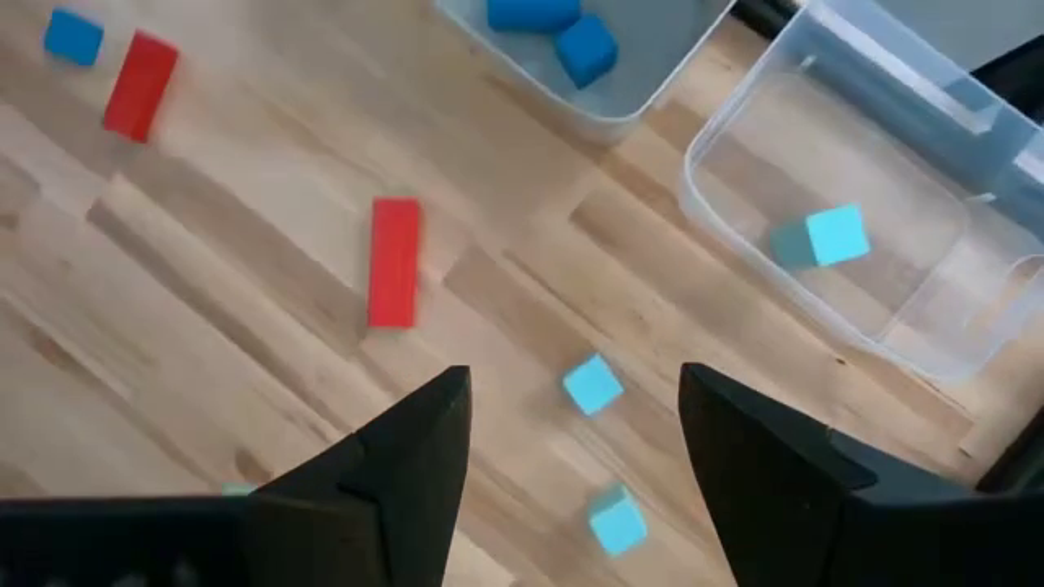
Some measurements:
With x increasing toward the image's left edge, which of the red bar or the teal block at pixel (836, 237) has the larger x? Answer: the red bar
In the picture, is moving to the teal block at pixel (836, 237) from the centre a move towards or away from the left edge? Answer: away from
